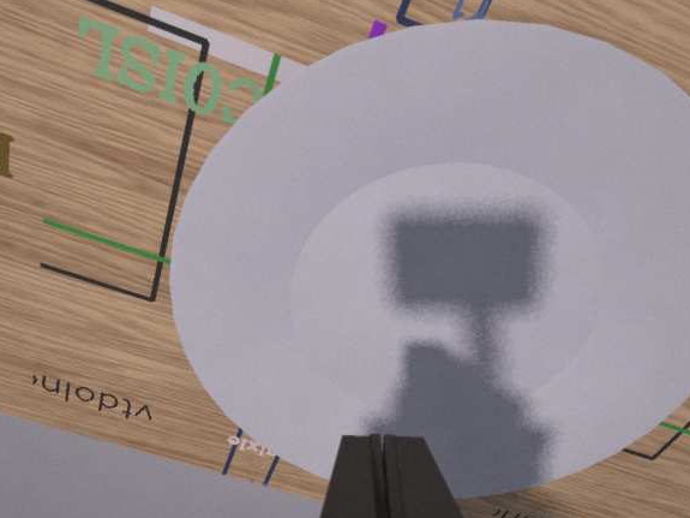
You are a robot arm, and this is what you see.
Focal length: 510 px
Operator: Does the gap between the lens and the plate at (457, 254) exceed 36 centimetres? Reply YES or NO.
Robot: NO
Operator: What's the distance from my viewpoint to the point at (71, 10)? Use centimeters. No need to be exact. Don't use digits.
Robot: Nineteen centimetres
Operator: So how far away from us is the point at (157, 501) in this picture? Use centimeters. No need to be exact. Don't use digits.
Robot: One hundred eighty-two centimetres
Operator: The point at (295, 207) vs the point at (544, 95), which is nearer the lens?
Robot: The point at (544, 95)
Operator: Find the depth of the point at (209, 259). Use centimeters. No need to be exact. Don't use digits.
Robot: Twenty-three centimetres
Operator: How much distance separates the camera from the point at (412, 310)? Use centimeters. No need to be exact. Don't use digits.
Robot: Twenty-five centimetres
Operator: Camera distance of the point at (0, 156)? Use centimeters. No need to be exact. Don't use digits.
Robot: Twenty-two centimetres
